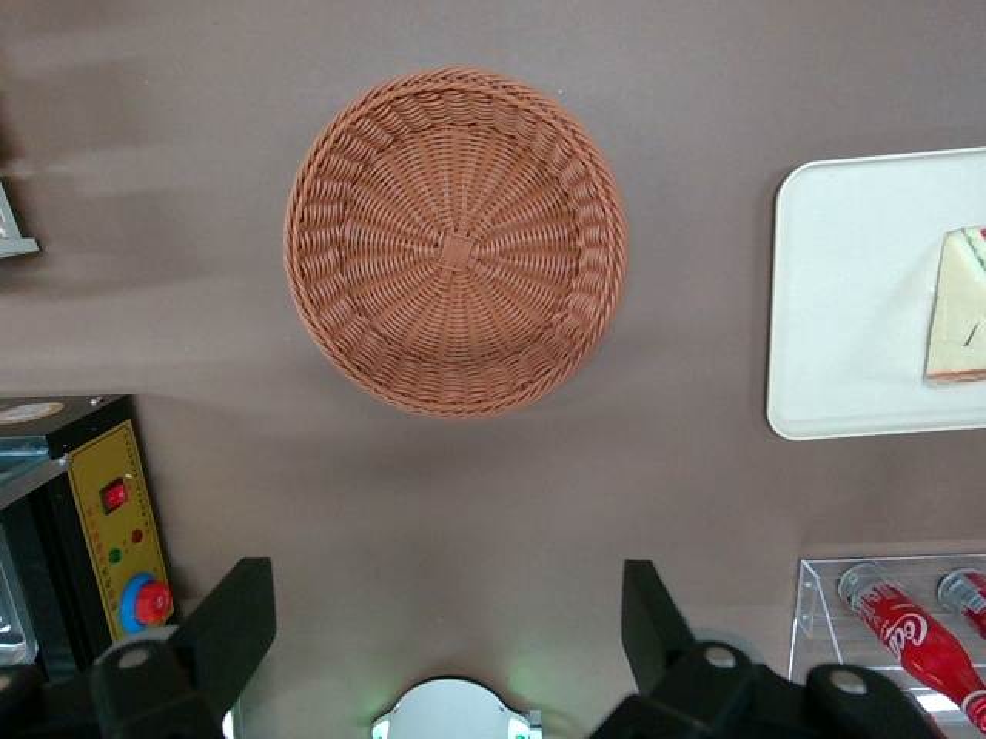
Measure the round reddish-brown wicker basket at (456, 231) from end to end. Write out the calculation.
Real size ~ 28.8 cm
Edge pixels: (455, 70), (455, 416)
Size in pixels = 416 - 70 = 346 px
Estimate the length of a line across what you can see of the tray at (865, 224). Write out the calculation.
Real size ~ 26.4 cm
Edge pixels: (876, 157), (876, 433)
Size in pixels = 433 - 157 = 276 px
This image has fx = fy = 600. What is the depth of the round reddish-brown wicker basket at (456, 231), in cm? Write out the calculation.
Depth = focal length * real size / size in pixels = 600 * 28.8 / 346 = 49.9 cm
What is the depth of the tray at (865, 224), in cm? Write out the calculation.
Depth = focal length * real size / size in pixels = 600 * 26.4 / 276 = 57.4 cm
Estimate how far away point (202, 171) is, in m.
0.547
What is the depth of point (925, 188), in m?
0.535
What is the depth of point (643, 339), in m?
0.580
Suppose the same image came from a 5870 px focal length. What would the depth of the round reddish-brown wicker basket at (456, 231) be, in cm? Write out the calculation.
Depth = focal length * real size / size in pixels = 5870 * 28.8 / 346 = 488.6 cm
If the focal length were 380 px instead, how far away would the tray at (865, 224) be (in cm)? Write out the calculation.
Depth = focal length * real size / size in pixels = 380 * 26.4 / 276 = 36.3 cm
